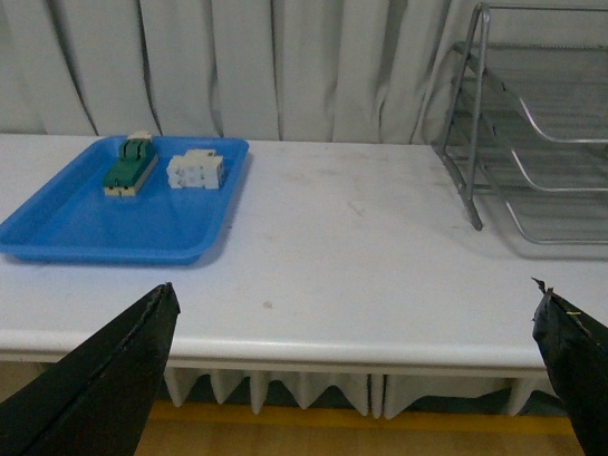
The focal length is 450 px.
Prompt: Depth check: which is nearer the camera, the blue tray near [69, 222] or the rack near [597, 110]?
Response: The blue tray, by the look of it.

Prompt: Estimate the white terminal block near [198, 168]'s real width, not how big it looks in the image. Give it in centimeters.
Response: 8.2 cm

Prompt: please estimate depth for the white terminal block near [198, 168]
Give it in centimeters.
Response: 64.5 cm from the camera.

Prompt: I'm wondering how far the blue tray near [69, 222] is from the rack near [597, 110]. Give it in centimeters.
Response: About 79.1 cm apart.

